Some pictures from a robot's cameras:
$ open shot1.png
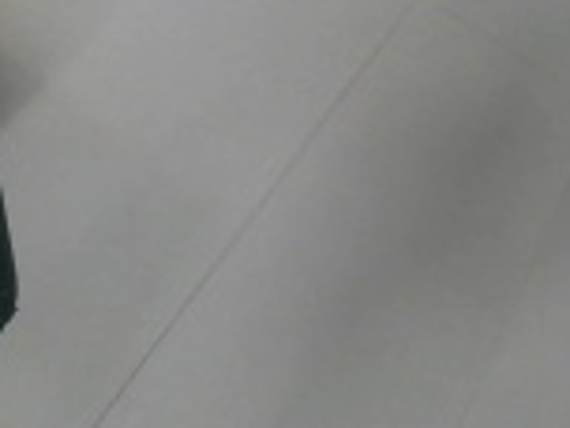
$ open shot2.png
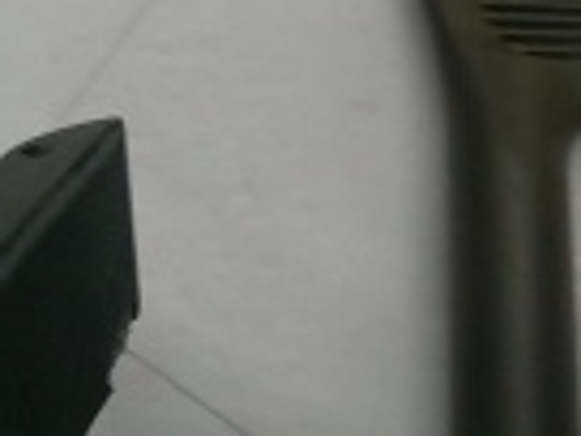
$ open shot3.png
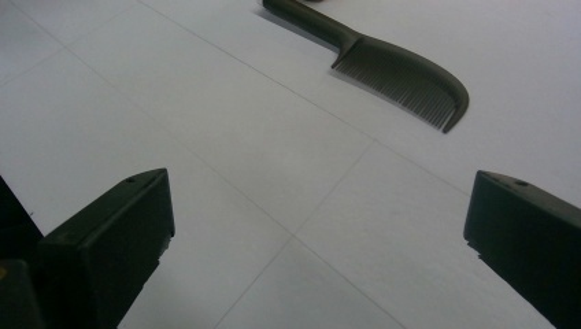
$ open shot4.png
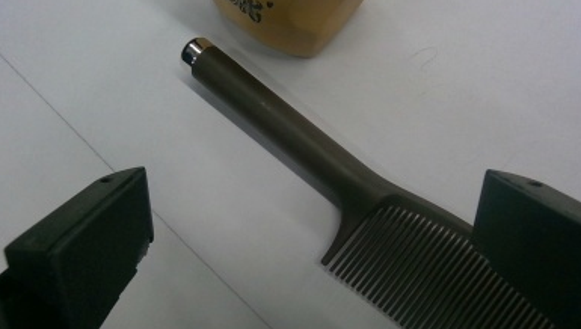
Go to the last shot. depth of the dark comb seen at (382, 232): 13.9 cm
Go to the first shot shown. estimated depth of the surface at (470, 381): 25.9 cm
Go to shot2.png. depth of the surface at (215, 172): 15.6 cm
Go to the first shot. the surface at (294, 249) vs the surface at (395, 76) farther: The surface at (395, 76)
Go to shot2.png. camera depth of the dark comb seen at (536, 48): 14.9 cm
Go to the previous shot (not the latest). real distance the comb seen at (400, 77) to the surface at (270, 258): 17.5 cm
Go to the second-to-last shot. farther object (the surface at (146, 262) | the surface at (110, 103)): The surface at (110, 103)
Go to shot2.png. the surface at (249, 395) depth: 15.0 cm
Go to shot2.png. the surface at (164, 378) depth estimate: 15.2 cm
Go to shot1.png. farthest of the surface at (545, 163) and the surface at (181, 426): The surface at (545, 163)
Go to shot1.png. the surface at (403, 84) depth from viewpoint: 31.7 cm
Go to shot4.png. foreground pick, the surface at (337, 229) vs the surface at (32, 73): The surface at (337, 229)
